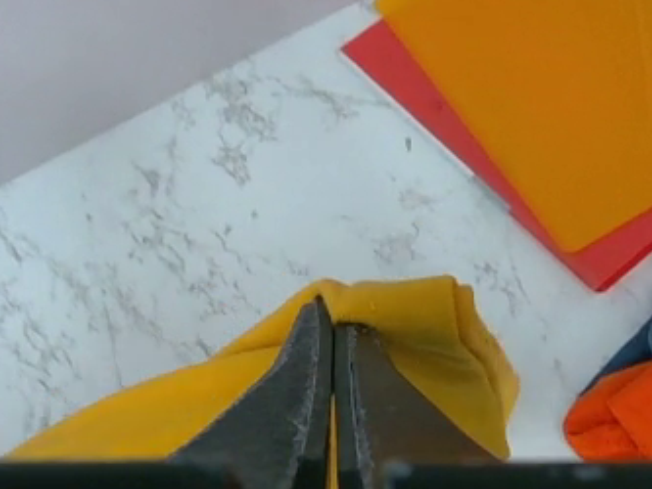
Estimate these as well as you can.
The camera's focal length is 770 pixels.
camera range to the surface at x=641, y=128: 55 cm
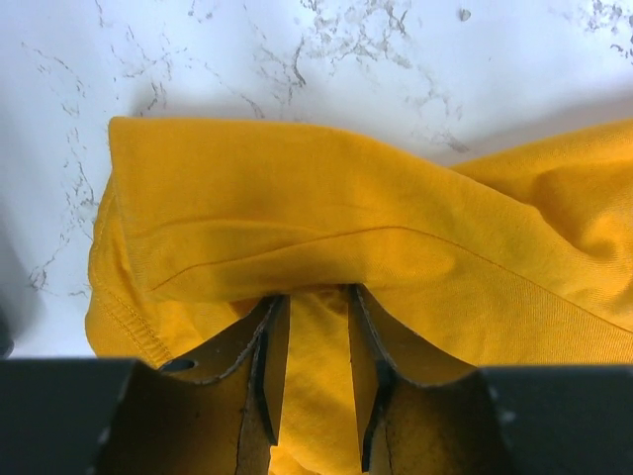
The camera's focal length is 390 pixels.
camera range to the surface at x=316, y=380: 16 cm
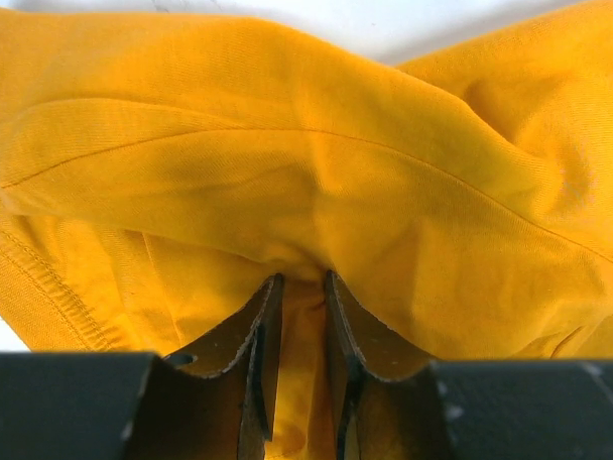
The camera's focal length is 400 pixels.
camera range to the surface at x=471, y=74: 12 cm
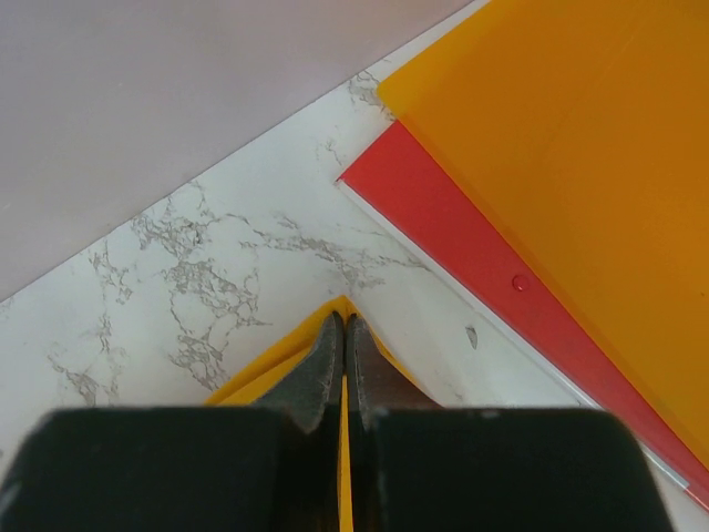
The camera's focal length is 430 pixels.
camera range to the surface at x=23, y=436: 27 cm
